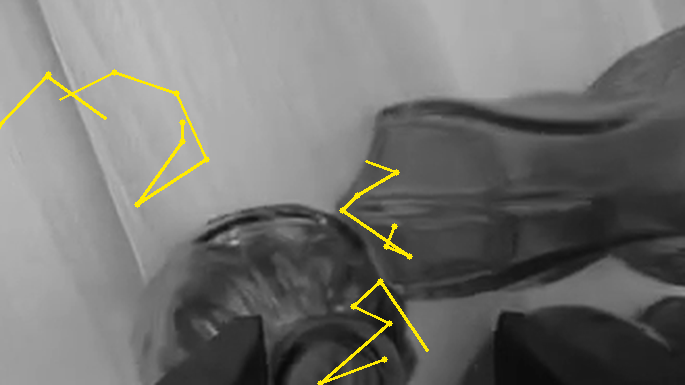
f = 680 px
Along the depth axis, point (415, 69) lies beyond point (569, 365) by 13.2 cm.
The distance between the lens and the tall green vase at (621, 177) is 13.9 cm.
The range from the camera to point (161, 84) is 19.1 cm.
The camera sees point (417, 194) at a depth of 18.0 cm.
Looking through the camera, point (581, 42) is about 24.0 cm away.
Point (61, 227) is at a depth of 21.9 cm.
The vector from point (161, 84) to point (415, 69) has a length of 7.9 cm.
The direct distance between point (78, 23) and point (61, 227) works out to 7.0 cm.
